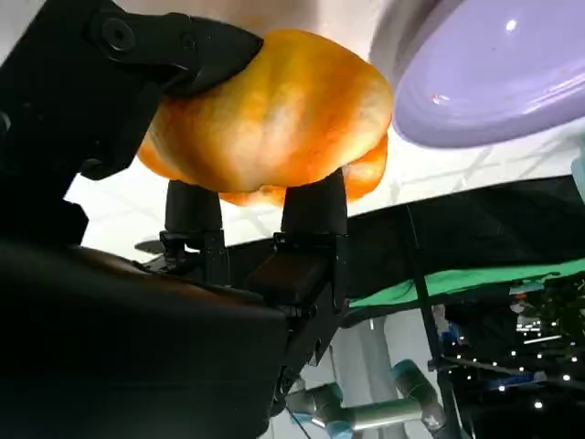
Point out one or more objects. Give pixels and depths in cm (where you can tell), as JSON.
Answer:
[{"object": "plate", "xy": [493, 77], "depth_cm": 23.3}, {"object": "bread", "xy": [274, 123]}]

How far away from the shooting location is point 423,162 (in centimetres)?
37.8

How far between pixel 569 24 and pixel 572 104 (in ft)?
0.272

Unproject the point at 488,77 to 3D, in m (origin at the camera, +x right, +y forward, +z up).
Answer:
(0.128, 0.232, 0.095)

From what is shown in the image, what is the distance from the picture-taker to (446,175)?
0.424 meters

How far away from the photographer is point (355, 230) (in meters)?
0.831

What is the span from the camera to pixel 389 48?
19.1 centimetres

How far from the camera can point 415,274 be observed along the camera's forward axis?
2.538 ft

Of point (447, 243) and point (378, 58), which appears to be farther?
point (447, 243)

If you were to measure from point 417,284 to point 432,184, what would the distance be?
14.96 inches

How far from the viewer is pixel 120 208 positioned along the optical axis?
1.182 ft

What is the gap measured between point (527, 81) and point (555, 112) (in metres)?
0.041

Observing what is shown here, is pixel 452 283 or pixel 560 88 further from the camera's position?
pixel 452 283

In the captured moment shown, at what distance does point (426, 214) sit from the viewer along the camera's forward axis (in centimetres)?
79.8

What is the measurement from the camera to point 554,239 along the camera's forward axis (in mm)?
765

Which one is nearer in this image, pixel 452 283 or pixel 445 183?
pixel 445 183

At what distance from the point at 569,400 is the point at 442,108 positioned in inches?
209.98

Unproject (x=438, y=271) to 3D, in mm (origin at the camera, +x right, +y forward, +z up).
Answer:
(315, 771, -104)
